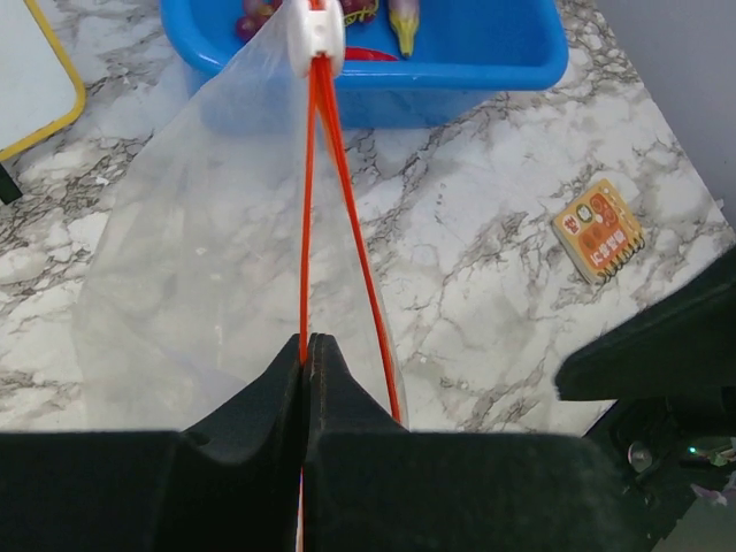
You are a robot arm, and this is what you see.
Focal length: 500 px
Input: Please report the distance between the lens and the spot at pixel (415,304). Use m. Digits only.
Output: 0.439
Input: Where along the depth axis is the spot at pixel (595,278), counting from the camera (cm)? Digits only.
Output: 52.9
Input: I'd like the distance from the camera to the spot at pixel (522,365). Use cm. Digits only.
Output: 47.3
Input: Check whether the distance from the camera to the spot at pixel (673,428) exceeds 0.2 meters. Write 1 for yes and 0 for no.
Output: 1
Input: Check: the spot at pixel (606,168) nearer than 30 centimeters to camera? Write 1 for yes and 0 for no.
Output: 0
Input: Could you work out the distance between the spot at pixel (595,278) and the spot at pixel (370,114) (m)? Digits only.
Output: 0.292
